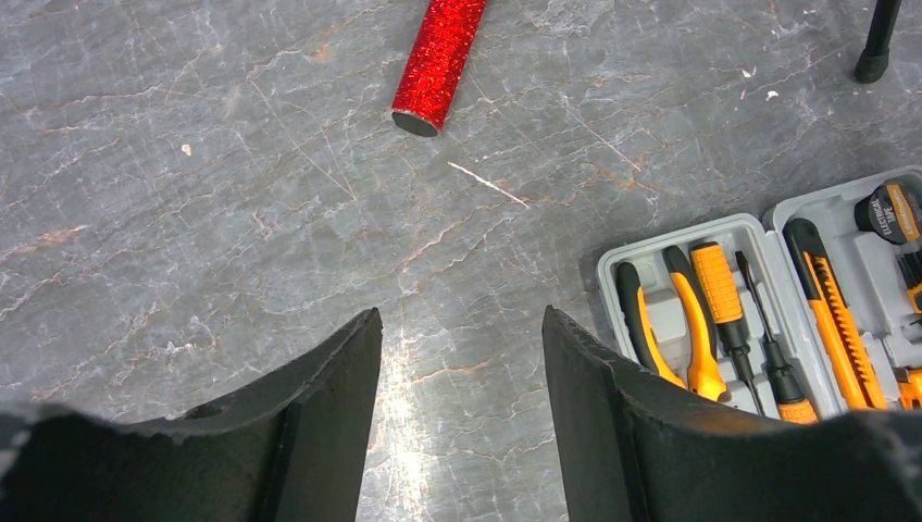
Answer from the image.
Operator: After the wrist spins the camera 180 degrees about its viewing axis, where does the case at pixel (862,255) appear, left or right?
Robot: Left
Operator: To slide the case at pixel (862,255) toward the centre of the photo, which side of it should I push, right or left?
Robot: Right
